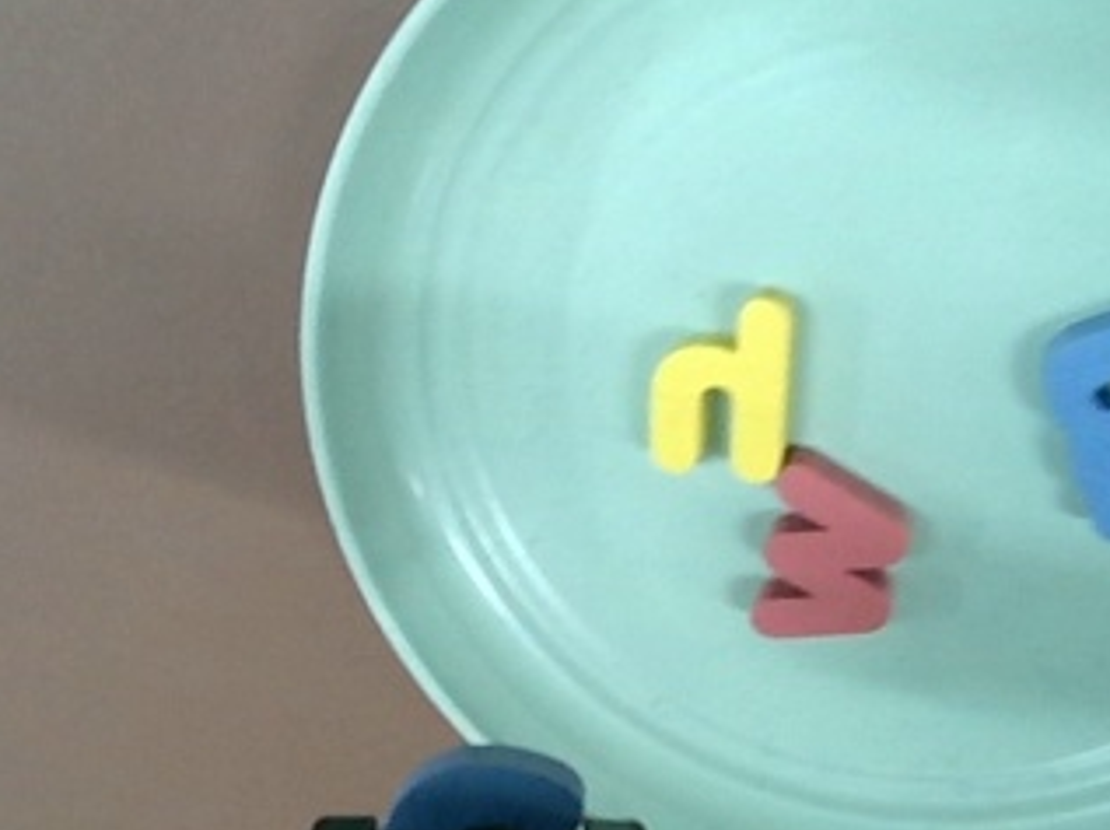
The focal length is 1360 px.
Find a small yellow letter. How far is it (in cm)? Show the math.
Position in the image: (719, 379)
Edge pixels: (649, 382), (792, 390)
Span in pixels = √((792 - 649)² + (390 - 382)²) = 143 px
Actual span ≈ 2.5 cm
Depth = focal length × actual span / span in pixels = 1360 × 2.5 / 143 = 23.8 cm
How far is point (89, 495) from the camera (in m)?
0.30
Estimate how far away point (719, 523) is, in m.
0.25
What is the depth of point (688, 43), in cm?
21.7
